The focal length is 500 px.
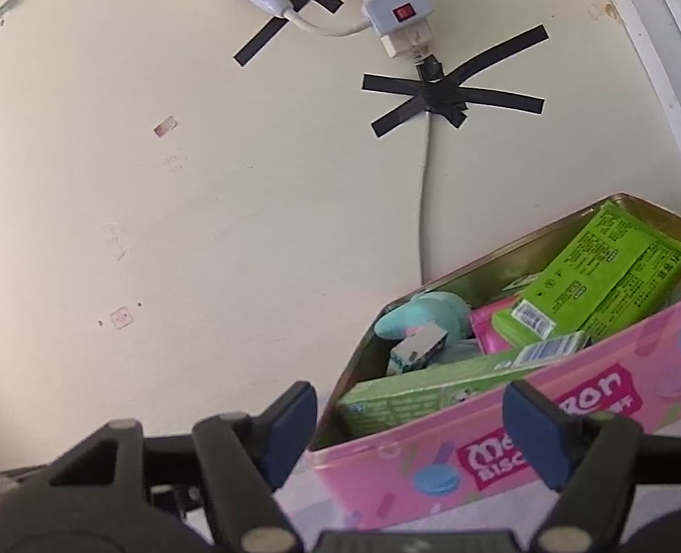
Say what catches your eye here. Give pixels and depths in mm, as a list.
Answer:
- pink biscuit tin (661,371): 218 mm
- small white-and-teal pack (418,351): 404 mm
- long green box (438,390): 304 mm
- green packet (606,276): 279 mm
- teal plush toy (423,314): 462 mm

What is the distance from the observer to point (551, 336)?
28.5 centimetres

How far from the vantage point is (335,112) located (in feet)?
1.759

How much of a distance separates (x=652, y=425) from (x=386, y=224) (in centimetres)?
37.9

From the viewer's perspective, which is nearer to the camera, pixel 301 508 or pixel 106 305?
pixel 301 508

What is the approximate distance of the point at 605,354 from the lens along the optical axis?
226 millimetres

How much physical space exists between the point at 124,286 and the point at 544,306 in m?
0.520

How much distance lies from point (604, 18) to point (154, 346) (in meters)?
0.695

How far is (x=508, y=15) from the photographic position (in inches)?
19.18

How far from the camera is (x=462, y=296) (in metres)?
0.539

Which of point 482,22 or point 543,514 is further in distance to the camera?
point 482,22

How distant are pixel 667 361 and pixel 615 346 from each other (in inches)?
1.26

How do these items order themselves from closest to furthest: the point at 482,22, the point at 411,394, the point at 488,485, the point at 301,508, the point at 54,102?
1. the point at 488,485
2. the point at 411,394
3. the point at 301,508
4. the point at 482,22
5. the point at 54,102

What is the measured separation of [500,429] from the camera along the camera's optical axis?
252mm

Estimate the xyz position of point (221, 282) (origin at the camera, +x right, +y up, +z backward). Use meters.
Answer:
(-0.145, -0.007, -0.597)

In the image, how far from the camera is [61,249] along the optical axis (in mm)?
612

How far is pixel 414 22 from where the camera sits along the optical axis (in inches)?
18.47

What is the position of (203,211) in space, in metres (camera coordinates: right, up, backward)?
(-0.165, 0.076, -0.579)
